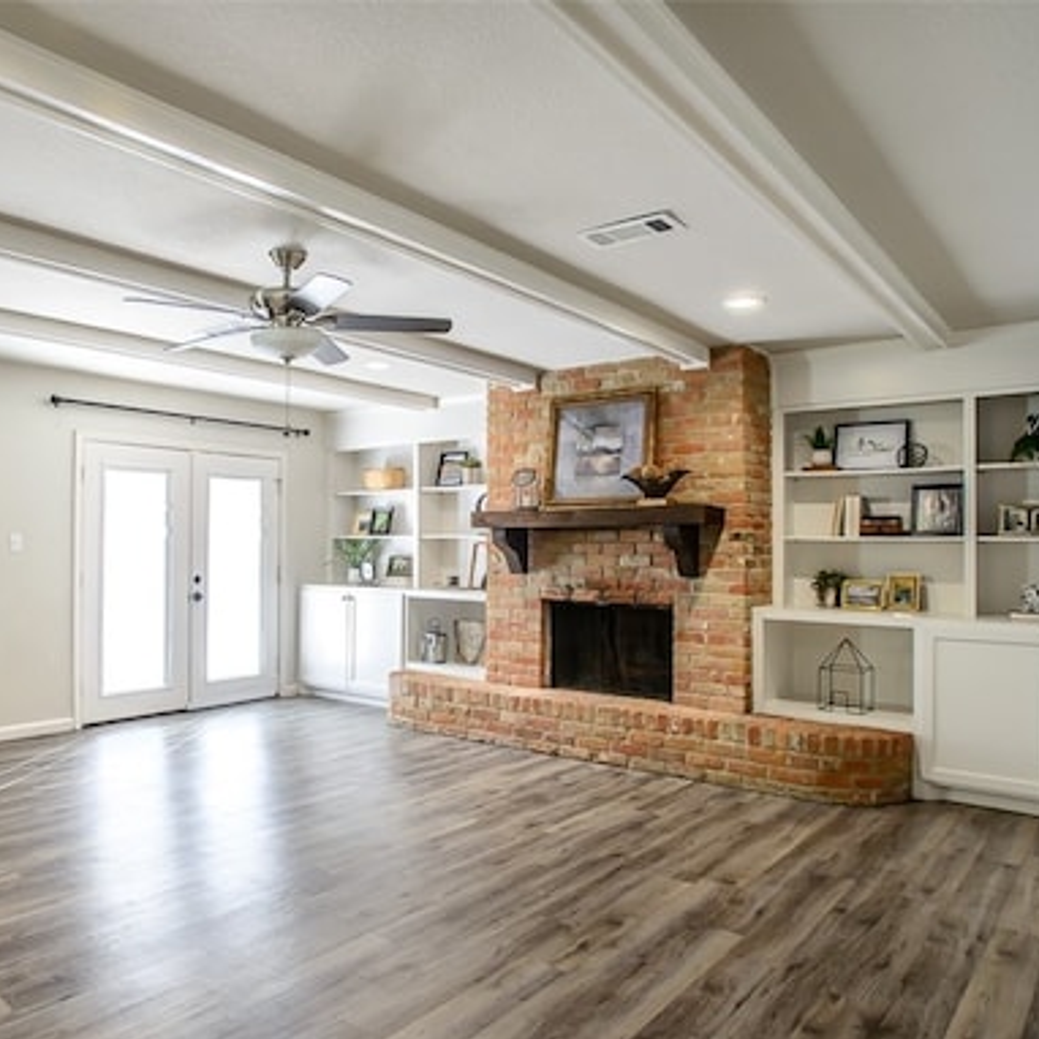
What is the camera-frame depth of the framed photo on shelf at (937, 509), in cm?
499.6
